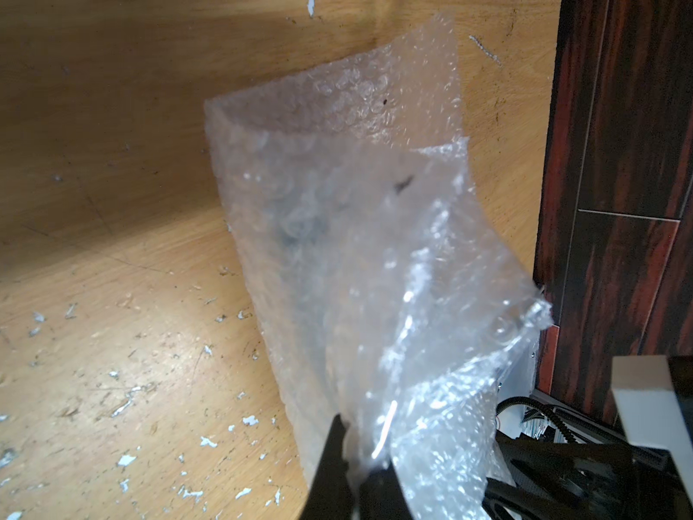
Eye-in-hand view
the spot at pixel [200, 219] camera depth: 14.0 centimetres
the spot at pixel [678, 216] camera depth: 39.9 centimetres
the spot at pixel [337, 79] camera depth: 16.6 centimetres
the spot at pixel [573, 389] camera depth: 60.2 centimetres
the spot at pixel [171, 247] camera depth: 13.4 centimetres
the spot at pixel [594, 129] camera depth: 42.3 centimetres
